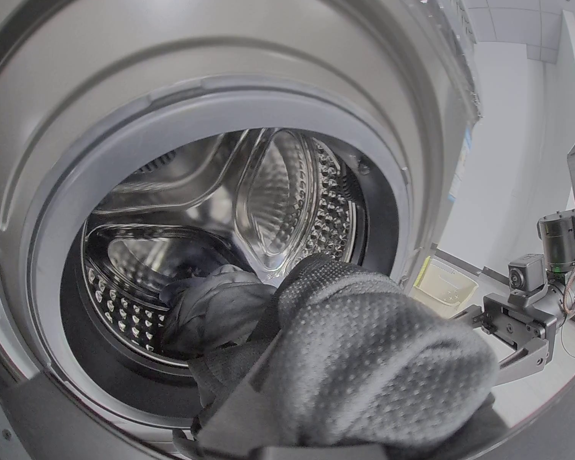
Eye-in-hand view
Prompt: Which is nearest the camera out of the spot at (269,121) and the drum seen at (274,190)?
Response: The spot at (269,121).

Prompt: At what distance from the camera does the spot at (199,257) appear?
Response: ~42 cm.

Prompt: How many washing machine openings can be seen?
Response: There is one washing machine opening.

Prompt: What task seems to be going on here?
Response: A robot seems to be moving laundry into or out of a washing machine.

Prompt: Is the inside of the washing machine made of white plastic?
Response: No, it's shiny metal.

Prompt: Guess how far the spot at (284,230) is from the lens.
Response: ~51 cm.

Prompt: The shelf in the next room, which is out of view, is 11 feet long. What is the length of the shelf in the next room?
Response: 11 feet

